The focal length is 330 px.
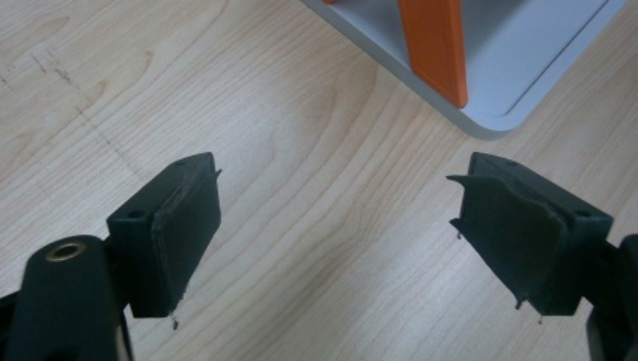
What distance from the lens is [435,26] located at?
6.48 inches

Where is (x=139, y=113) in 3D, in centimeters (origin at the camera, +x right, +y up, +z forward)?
(-10.7, 4.0, 19.3)

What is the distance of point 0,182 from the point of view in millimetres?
175

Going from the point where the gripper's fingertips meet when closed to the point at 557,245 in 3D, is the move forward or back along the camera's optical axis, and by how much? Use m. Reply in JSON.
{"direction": "back", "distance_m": 0.037}

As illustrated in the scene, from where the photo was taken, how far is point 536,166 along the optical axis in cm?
19.6

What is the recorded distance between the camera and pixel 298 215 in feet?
0.585

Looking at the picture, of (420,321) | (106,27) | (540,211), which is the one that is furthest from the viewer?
(106,27)

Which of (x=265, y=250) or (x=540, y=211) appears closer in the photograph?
(x=540, y=211)

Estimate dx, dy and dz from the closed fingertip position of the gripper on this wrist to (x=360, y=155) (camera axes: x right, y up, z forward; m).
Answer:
(0.019, 0.010, 0.084)

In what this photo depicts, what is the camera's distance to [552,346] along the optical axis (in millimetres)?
164

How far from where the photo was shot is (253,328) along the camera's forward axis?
159 mm

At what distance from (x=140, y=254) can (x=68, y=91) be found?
181 millimetres

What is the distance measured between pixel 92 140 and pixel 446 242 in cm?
20.7

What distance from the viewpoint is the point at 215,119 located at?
194 mm

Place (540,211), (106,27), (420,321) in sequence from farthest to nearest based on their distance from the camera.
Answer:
1. (106,27)
2. (420,321)
3. (540,211)

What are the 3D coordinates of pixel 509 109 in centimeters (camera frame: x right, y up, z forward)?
(11.6, 4.4, 19.9)

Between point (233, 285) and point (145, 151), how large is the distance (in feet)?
0.301

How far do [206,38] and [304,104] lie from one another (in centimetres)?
8.1

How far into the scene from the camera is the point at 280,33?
0.217 m

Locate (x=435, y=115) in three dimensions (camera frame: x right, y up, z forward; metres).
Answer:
(0.073, 0.041, 0.204)

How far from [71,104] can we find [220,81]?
88 millimetres

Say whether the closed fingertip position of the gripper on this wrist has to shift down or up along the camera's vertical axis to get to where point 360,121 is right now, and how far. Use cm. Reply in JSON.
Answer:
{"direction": "up", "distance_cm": 3.2}

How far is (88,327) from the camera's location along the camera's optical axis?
51 mm

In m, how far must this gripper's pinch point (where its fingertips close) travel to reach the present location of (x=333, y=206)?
0.076

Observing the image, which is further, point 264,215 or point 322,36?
point 322,36

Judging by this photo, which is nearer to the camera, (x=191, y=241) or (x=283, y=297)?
(x=191, y=241)

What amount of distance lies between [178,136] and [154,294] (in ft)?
0.441
